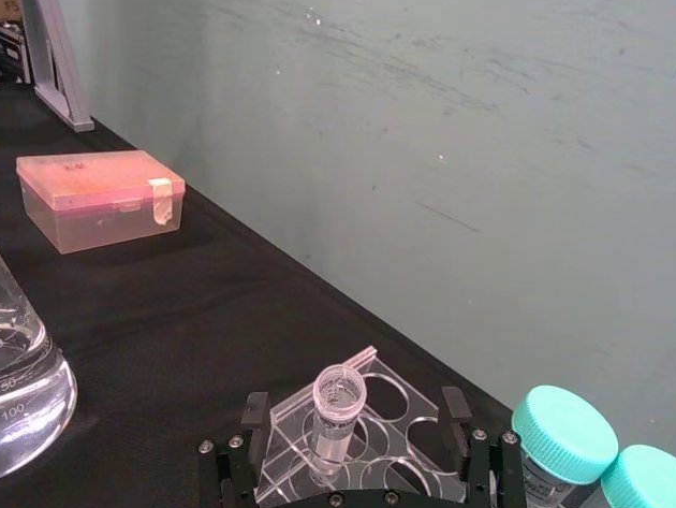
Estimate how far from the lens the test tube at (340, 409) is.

0.137 metres

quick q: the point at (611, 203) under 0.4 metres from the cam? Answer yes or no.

no

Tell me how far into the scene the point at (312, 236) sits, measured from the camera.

0.903 metres

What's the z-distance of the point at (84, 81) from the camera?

1.312 metres

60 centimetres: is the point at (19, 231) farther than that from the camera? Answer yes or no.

no

